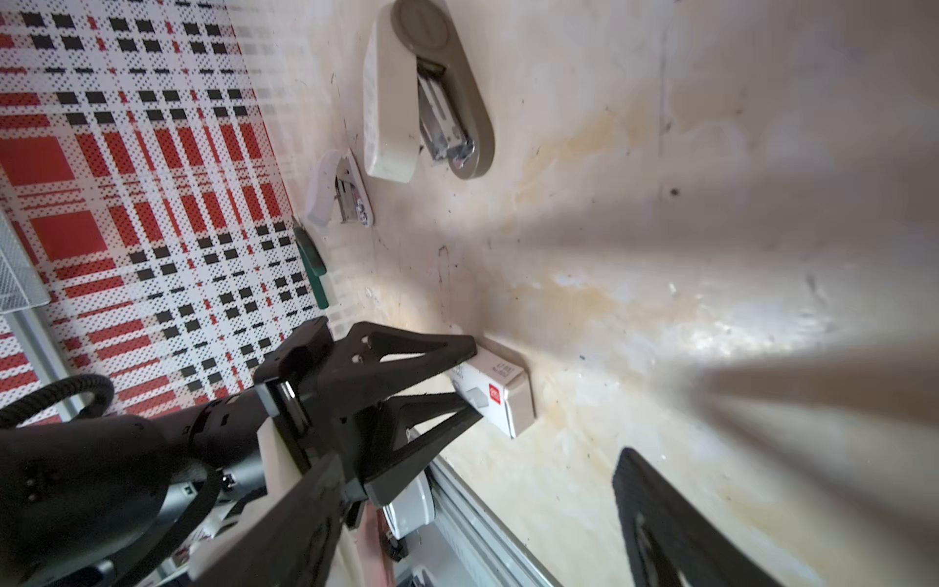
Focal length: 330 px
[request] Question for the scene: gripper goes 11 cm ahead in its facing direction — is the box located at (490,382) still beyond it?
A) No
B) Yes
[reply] A
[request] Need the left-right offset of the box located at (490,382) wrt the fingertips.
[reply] right: 0.9 cm
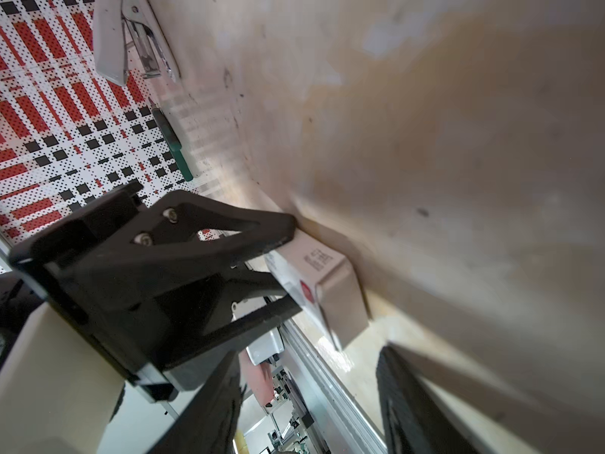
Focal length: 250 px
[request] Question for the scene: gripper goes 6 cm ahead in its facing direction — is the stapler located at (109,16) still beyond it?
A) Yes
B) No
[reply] A
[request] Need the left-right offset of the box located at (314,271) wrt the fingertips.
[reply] right: 0.3 cm
